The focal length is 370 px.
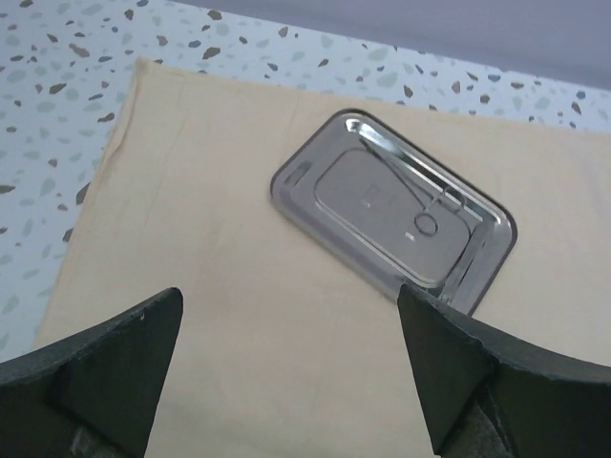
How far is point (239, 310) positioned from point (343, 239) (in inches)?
4.94

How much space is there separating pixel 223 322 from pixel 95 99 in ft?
0.990

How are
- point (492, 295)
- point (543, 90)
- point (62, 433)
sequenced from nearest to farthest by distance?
1. point (62, 433)
2. point (492, 295)
3. point (543, 90)

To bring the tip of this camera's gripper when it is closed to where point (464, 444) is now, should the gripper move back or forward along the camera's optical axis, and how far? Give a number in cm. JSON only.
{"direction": "back", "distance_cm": 5.9}

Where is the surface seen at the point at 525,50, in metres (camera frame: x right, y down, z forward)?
(0.286, -0.244, 0.492)

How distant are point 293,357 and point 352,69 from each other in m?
0.359

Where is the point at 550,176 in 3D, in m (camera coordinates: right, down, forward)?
(0.285, -0.066, 0.440)

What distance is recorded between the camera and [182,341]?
0.336m

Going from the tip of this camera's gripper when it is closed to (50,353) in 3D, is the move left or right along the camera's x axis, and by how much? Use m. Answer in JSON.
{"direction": "left", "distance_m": 0.051}

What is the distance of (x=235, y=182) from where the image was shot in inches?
15.69

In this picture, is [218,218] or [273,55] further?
[273,55]

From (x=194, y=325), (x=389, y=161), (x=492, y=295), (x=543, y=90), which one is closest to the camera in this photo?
(x=194, y=325)

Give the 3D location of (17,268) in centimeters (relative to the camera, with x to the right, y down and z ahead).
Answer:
(-28.0, 3.5, 35.0)

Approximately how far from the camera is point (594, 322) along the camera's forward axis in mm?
379

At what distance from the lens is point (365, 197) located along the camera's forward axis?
40.6cm

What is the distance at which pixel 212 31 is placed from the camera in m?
0.479

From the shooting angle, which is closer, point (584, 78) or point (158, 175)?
point (158, 175)

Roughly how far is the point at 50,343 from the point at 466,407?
1.193 ft

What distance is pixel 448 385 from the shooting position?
0.098m

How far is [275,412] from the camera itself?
322 millimetres

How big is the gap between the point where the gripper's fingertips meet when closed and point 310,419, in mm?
223

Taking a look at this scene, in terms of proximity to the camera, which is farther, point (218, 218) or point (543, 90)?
point (543, 90)

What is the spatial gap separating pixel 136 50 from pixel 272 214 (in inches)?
11.09

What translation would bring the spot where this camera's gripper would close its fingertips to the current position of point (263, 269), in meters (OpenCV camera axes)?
(-0.040, 0.012, 0.218)

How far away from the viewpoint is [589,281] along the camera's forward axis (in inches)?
15.55

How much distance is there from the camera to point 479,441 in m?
0.081

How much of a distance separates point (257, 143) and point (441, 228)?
0.734ft
